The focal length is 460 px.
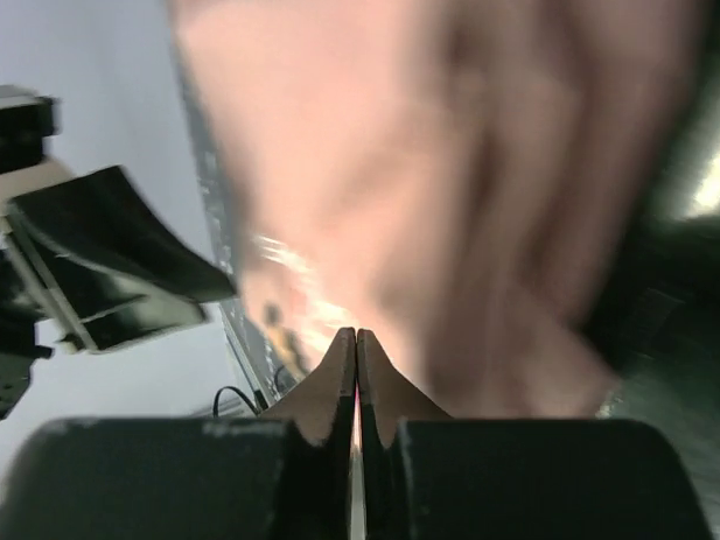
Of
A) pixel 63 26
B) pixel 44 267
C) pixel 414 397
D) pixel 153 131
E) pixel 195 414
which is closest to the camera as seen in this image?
pixel 414 397

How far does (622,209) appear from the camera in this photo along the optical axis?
0.357 ft

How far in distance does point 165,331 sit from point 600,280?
0.23 meters

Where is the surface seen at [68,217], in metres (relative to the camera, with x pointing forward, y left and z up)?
(0.260, 0.167, 0.030)

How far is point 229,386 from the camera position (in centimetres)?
89.7

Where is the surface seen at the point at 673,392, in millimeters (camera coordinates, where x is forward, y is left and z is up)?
(110, -77, -30)

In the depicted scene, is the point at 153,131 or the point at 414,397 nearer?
the point at 414,397

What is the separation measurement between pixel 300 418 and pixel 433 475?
4.9cm

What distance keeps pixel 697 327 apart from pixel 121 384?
92.3 cm

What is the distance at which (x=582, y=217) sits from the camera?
11.7cm

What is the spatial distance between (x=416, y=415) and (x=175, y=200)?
0.68m

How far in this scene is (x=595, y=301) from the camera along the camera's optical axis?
12.3 centimetres

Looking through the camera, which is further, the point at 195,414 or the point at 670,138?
the point at 195,414

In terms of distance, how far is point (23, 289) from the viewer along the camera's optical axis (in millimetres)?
306

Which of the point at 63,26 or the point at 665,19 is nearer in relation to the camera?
the point at 665,19

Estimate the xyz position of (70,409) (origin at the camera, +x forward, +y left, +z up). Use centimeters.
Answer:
(81.8, 52.5, -25.4)

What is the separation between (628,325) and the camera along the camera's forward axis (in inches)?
4.57

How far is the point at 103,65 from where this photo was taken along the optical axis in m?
0.55

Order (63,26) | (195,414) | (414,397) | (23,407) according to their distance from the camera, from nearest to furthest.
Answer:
(414,397) → (63,26) → (23,407) → (195,414)

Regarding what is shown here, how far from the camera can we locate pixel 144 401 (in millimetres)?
886

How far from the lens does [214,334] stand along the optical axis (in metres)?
0.88

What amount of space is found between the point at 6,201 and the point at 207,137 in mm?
293

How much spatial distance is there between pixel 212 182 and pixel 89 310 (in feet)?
1.09
